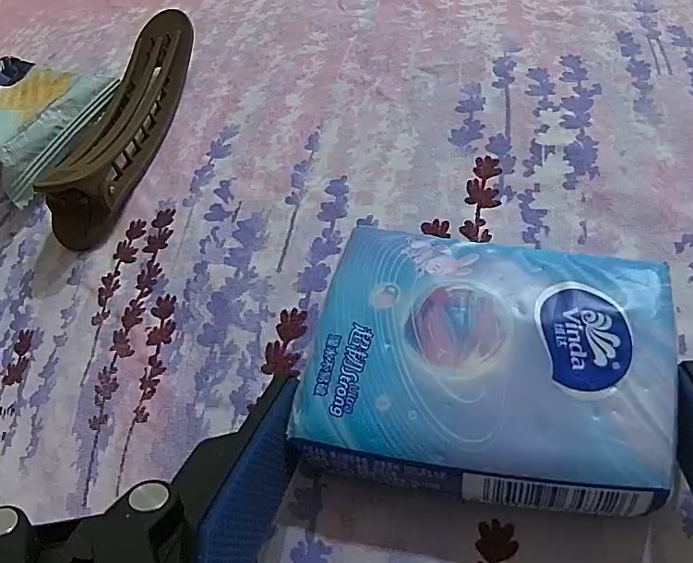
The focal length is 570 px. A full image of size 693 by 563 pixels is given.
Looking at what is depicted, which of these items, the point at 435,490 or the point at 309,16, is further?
the point at 309,16

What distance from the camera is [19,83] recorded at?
20.9 centimetres

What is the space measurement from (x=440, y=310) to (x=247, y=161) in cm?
9.8

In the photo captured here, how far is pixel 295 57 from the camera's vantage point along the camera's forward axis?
211 millimetres

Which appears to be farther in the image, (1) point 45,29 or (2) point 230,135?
(1) point 45,29

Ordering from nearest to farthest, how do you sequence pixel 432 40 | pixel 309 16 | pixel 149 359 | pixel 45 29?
1. pixel 149 359
2. pixel 432 40
3. pixel 309 16
4. pixel 45 29

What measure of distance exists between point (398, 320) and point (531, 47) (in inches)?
5.17

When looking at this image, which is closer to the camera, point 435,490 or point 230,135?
point 435,490

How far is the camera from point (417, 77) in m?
0.189

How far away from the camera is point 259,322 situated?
147 millimetres

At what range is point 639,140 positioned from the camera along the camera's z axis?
0.153m

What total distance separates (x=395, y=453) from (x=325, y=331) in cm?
2.9

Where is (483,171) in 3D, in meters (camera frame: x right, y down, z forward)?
(0.039, -0.032, 0.159)

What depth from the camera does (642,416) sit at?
9.0 centimetres

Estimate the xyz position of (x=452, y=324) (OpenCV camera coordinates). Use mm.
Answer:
(20, 8, 109)

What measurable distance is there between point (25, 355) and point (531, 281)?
151 millimetres

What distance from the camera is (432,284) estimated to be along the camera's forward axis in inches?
4.51

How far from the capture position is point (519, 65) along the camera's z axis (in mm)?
182

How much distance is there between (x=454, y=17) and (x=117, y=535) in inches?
8.25

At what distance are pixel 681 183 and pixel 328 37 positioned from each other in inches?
5.74

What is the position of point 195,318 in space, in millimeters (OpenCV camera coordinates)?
(-42, 10, 152)

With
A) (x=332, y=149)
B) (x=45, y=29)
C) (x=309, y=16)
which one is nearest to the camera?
(x=332, y=149)

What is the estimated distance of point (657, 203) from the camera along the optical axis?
5.49 inches
